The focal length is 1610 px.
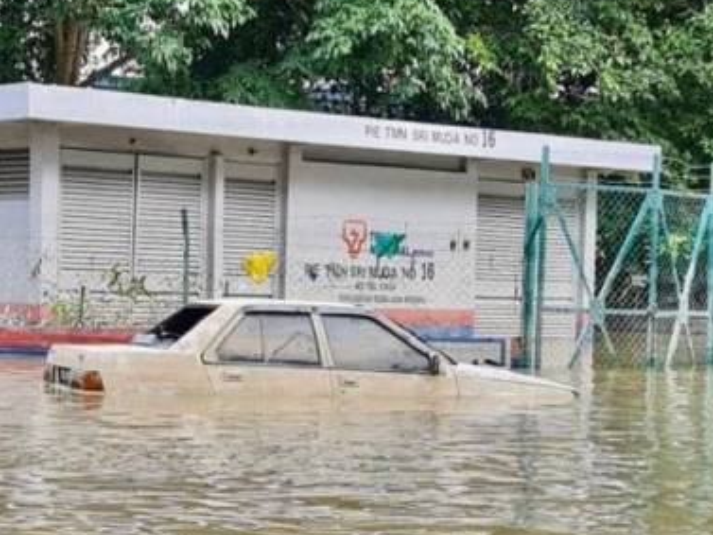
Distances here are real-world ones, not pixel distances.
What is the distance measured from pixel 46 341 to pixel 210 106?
4.27 m

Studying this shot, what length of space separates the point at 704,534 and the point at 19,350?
12797 mm

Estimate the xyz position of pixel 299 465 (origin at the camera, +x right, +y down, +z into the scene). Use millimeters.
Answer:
(-352, 1231, 9980)

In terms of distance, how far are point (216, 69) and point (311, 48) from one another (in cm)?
306

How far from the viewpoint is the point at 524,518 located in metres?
8.28

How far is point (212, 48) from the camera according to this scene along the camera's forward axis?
2874 centimetres

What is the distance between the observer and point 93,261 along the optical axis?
21.7 meters

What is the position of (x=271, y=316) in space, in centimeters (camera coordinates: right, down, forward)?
(-68, 40, 1294)

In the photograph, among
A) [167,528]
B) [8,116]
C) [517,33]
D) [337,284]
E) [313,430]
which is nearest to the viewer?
[167,528]

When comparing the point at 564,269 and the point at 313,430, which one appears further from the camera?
the point at 564,269

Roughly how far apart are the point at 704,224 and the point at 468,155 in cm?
497

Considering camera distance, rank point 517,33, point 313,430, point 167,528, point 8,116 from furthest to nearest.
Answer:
point 517,33, point 8,116, point 313,430, point 167,528

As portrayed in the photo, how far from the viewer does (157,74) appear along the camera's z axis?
26.4m

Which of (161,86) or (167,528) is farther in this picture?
(161,86)

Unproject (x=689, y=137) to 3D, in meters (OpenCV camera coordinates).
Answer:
(6.08, -2.39, 29.72)

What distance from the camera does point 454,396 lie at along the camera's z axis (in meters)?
13.5

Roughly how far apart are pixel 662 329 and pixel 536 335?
4.21 meters

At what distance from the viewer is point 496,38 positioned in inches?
1125

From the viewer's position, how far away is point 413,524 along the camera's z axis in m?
7.95

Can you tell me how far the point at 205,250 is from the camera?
910 inches

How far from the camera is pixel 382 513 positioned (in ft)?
27.1

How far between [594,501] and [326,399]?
430cm
